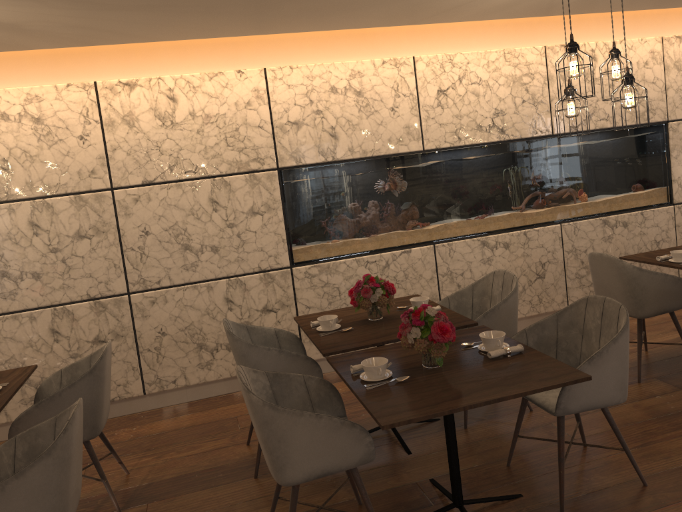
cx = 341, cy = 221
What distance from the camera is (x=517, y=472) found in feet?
10.0

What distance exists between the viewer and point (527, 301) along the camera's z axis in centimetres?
529

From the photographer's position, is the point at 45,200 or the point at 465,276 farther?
the point at 465,276

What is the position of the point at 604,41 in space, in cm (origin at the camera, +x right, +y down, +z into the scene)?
(238, -163, 534)

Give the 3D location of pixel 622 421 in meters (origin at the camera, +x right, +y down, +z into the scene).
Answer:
(1.64, 1.17, 3.45)

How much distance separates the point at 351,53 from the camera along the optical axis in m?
4.78

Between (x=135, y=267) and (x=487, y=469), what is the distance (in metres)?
2.83

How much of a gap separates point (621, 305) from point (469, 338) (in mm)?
742

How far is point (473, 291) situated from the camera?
13.3 ft

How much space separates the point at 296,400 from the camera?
2815 mm

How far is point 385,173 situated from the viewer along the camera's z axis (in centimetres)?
490

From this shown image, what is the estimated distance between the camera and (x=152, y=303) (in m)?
4.47

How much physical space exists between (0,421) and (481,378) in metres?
3.61

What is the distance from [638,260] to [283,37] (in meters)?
3.19

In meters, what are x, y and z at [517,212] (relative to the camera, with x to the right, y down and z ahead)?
(1.57, -0.08, 5.23)

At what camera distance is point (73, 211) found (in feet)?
14.1

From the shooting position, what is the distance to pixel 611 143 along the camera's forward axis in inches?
214

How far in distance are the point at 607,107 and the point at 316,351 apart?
3424 mm

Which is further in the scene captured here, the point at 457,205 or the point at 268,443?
the point at 457,205

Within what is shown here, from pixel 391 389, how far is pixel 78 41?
2899 millimetres

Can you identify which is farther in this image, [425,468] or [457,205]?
[457,205]

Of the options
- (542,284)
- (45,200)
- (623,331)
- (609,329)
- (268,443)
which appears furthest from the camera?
(542,284)

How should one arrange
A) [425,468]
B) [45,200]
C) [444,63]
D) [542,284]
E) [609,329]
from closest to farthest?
[609,329]
[425,468]
[45,200]
[444,63]
[542,284]
